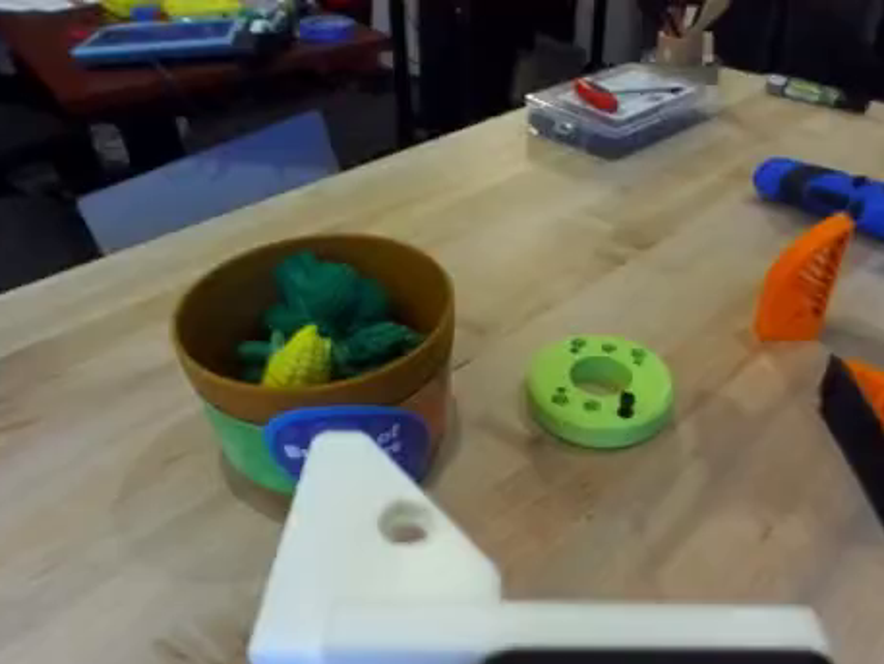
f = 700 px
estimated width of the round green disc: 0.085m.
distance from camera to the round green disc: 0.447m.
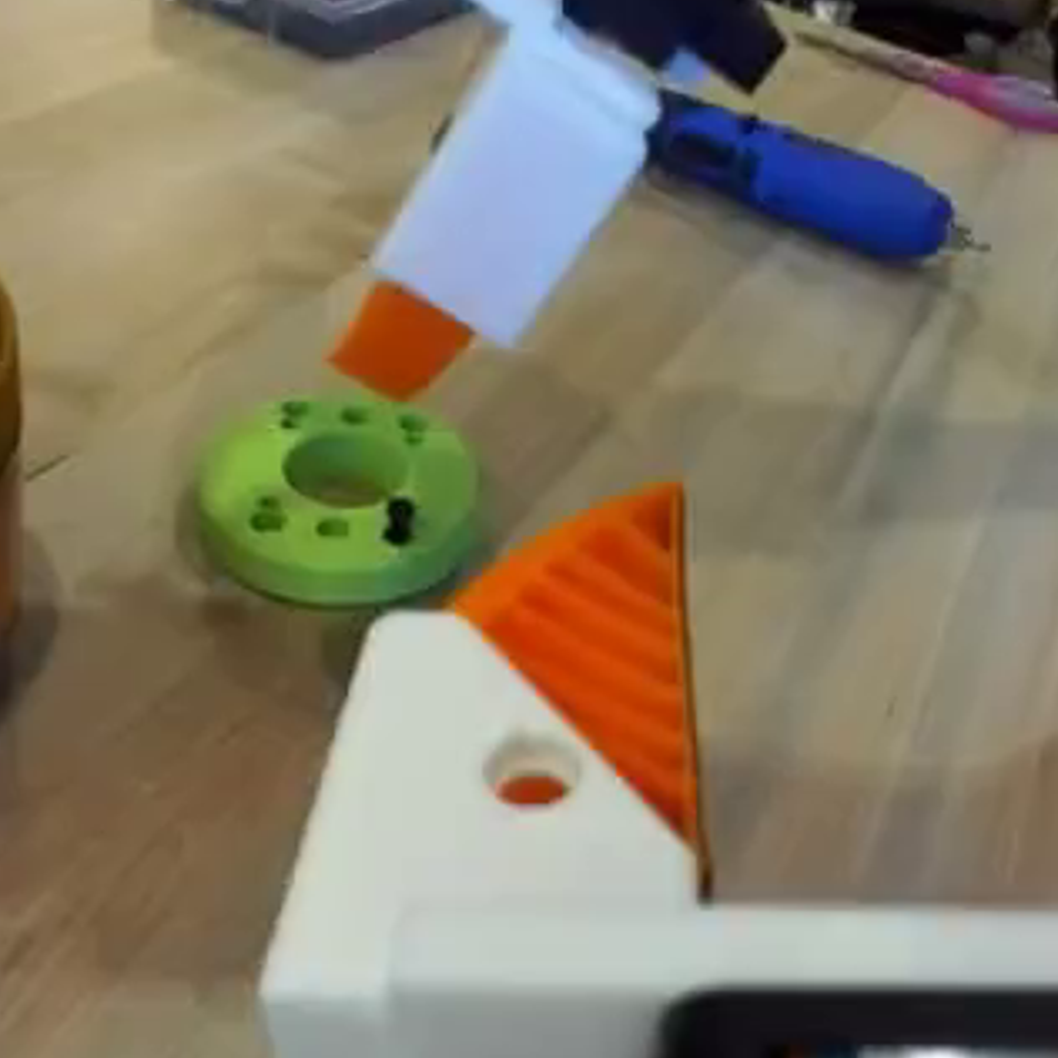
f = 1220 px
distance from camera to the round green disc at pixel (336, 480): 0.407m.
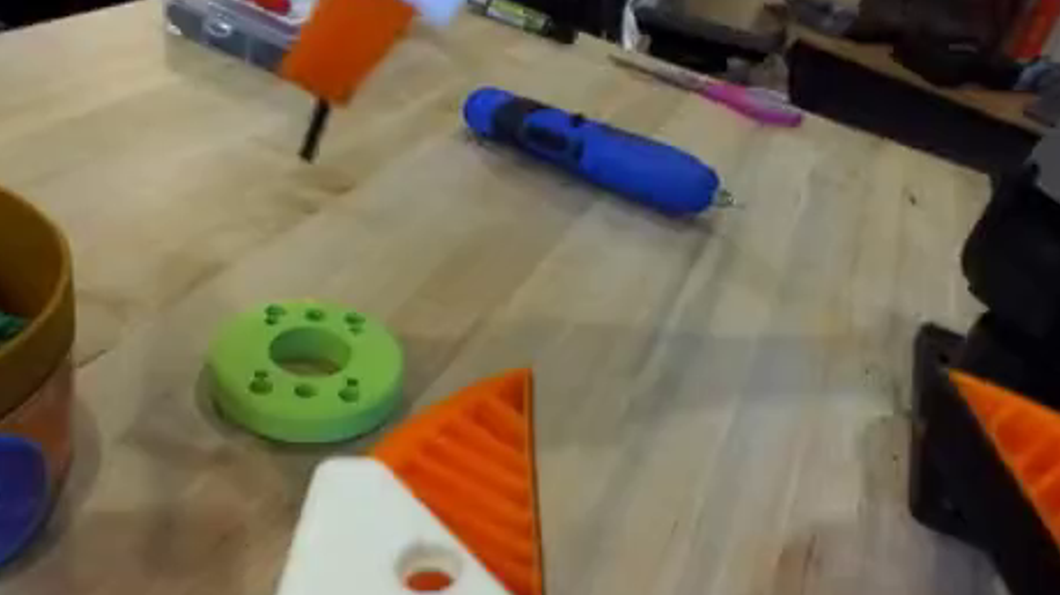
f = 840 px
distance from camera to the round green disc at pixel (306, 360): 0.412m.
